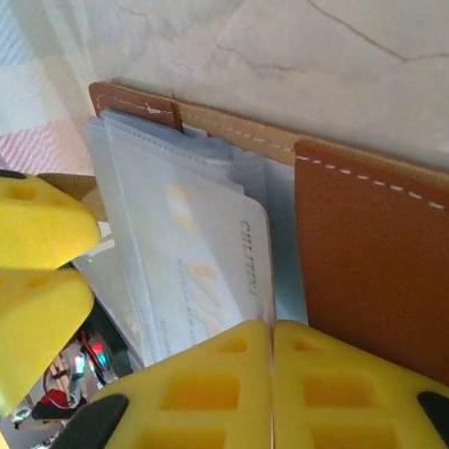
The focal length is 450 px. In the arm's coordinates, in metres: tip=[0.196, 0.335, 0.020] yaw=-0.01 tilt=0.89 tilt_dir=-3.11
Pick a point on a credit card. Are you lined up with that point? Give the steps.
Credit card: at (207, 278)
Spot straight below the gripper: (299, 327)
Error right in the picture ≈ -0.023 m
Error up in the picture ≈ 0.003 m
Picture right, in the arm's axes = (cos(yaw), sin(yaw)) = (cos(-0.01), sin(-0.01)) = (1.000, -0.010)
Picture up, in the arm's axes = (-sin(yaw), cos(yaw)) = (0.010, 1.000)
Move = error right × picture right + error up × picture up = -0.023 × (1.000, -0.010) + 0.003 × (0.010, 1.000) = (-0.023, 0.003) m
Goal = tip + move = (0.196, 0.335) + (-0.023, 0.003) = (0.173, 0.338) m
Length of the move = √((-0.023)² + 0.003²) = 0.023 m
Lined up (within 0.02 m)? 0.023 ≥ 0.02, so no
